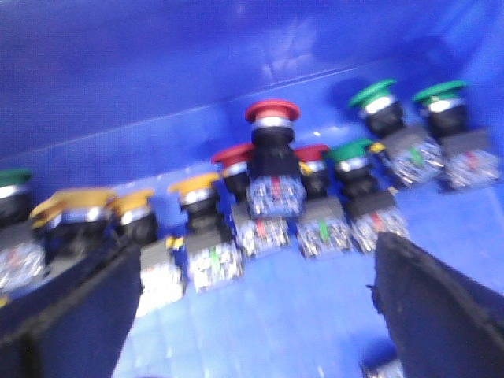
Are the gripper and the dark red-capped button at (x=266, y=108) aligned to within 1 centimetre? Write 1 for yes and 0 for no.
0
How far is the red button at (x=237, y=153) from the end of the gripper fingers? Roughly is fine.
The red button at (x=237, y=153) is located 16 centimetres from the end effector's fingertips.
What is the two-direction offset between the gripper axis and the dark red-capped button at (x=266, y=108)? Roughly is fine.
To center the dark red-capped button at (x=266, y=108) on the tool axis, the gripper moves 1 centimetre right and 2 centimetres up.
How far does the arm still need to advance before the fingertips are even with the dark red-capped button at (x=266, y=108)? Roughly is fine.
In the gripper's forward direction, the gap from the tips to the dark red-capped button at (x=266, y=108) measures 16 centimetres.
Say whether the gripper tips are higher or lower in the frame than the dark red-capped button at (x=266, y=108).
In the frame, the gripper tips appear lower than the dark red-capped button at (x=266, y=108).
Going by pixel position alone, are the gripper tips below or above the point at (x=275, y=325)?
The gripper tips appear above the point at (x=275, y=325) in the photo.
